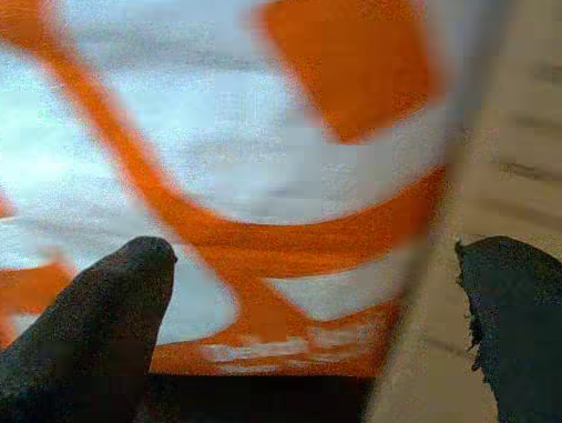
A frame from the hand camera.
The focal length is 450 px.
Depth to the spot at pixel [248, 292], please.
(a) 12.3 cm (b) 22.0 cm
b
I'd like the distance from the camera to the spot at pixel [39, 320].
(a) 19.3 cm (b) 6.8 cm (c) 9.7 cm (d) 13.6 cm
b
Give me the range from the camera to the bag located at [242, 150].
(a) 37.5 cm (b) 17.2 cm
b
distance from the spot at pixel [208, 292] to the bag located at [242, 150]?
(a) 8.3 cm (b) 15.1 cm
a
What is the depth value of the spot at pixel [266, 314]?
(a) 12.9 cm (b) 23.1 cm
b
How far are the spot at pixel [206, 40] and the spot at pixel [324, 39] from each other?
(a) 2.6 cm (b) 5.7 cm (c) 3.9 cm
c
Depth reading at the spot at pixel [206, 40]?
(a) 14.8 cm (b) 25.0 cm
a
